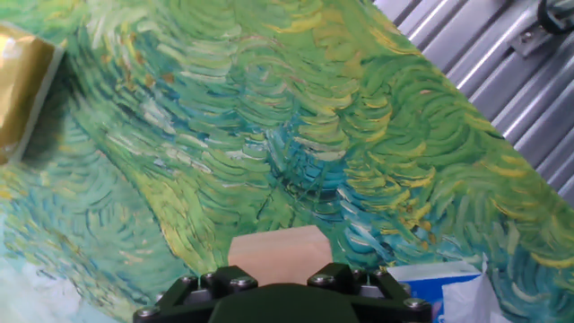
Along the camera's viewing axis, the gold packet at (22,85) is 0.40 m out.
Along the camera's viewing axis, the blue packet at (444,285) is 0.44 m out.
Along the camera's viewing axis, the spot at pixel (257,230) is 0.47 m out.
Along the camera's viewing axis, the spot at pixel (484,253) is 0.48 m out.
